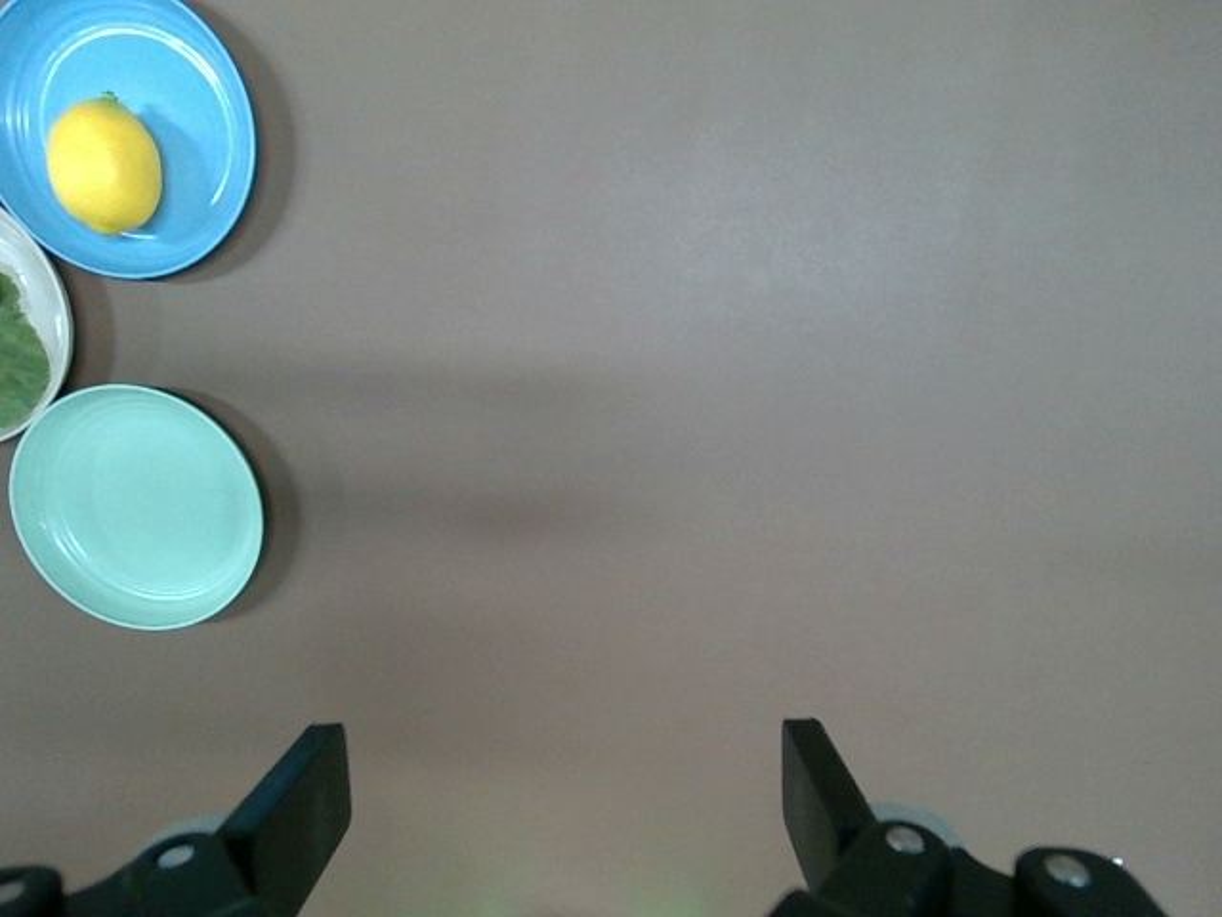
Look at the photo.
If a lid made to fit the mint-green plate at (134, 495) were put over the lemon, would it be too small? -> No.
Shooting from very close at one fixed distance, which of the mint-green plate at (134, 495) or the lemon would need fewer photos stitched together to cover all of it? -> The lemon.
